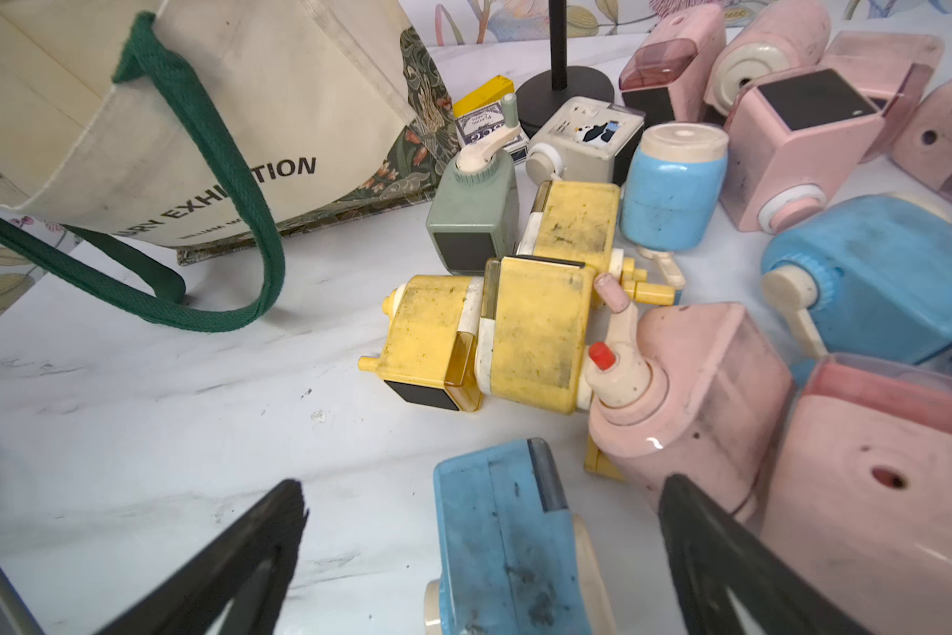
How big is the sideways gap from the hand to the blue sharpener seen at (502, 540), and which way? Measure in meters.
0.010 meters right.

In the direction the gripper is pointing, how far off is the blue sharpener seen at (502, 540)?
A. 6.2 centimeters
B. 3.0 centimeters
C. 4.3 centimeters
B

